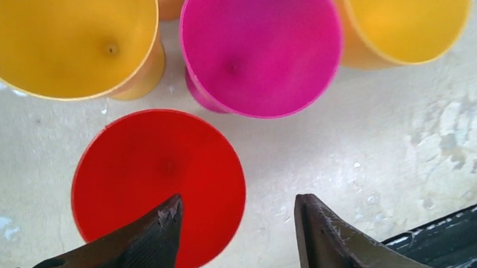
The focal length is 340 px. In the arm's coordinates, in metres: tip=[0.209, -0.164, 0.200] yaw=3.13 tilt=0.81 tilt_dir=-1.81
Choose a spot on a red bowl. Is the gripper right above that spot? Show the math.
Red bowl: at (126, 176)
Going straight down, the gripper lands at: (236, 189)
Offset right in the picture ~ -0.061 m
Offset up in the picture ~ 0.003 m
Picture right, in the arm's axes = (cos(yaw), sin(yaw)) = (cos(3.13), sin(3.13)) = (-1.000, 0.012)
Picture up, in the arm's axes = (-sin(yaw), cos(yaw)) = (-0.012, -1.000)
Move = offset right * picture right + offset up * picture up = -0.061 * (-1.000, 0.012) + 0.003 * (-0.012, -1.000) = (0.061, -0.004) m
New position = tip + move = (0.209, -0.164) + (0.061, -0.004) = (0.270, -0.168) m
Distance to move = sqrt(0.061**2 + (-0.004)**2) = 0.061 m
Lined up (within 0.02 m)? 0.061 >= 0.02, so no
